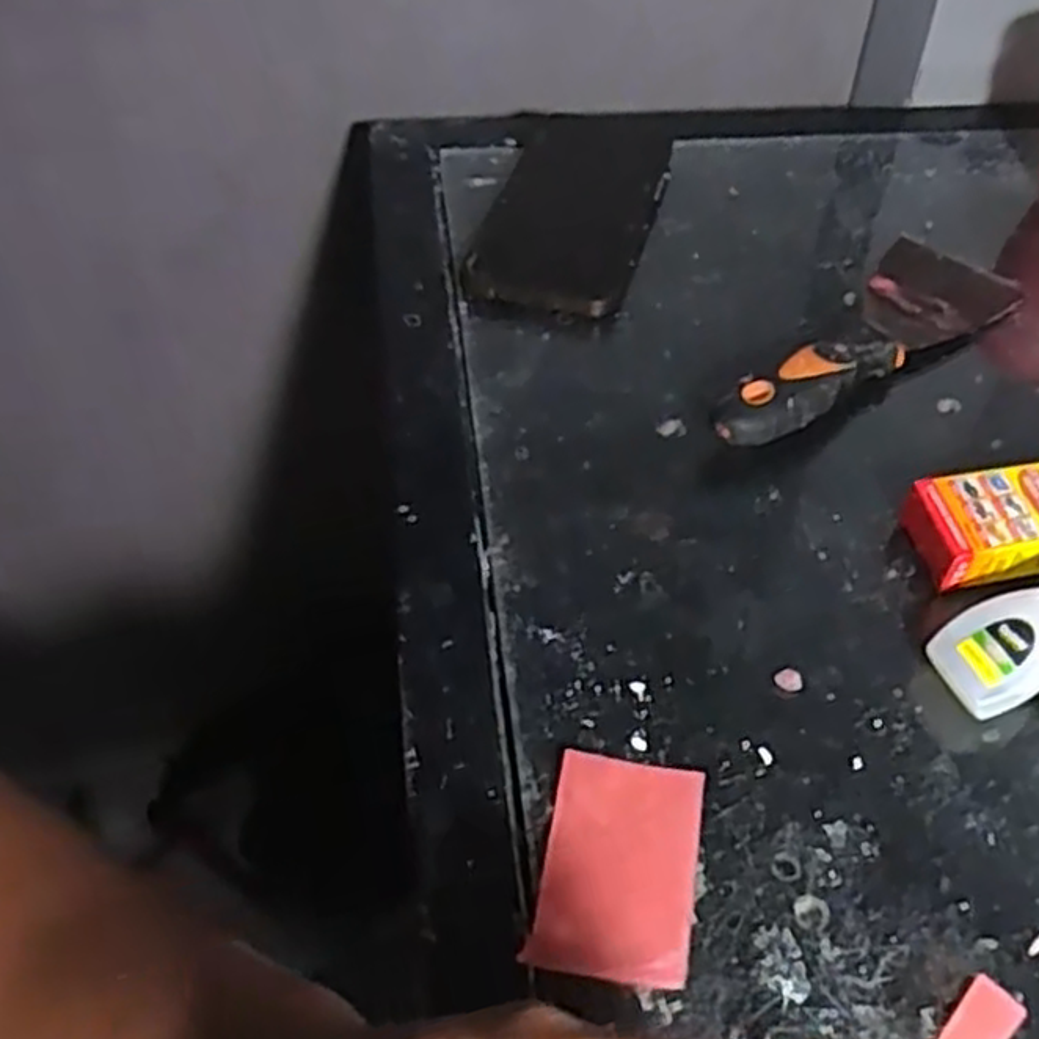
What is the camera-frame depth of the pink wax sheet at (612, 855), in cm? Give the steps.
Edges: (643, 763), (600, 981)
True size parallel to the image plane ~ 6.8 cm
Apparent size = sqrt((643 - 600)**2 + (981 - 763)**2) = 222 px
Focal length ~ 1050 px
Distance from the camera = focal length * true size / apparent size = 1050 * 6.8 / 222 = 32.2 cm
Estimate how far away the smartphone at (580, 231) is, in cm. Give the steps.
Edges: (602, 118), (532, 314)
True size parallel to the image plane ~ 11.3 cm
Apparent size = sqrt((602 - 532)**2 + (314 - 118)**2) = 208 px
Distance from the camera = focal length * true size / apparent size = 1050 * 11.3 / 208 = 57.0 cm
